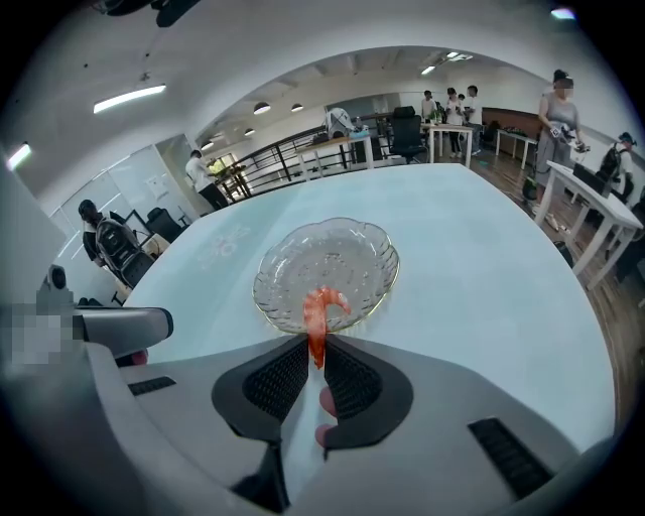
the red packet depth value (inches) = not found
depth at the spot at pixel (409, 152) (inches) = 68.1
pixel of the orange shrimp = (316, 312)
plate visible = Y
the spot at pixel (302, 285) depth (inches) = 7.0
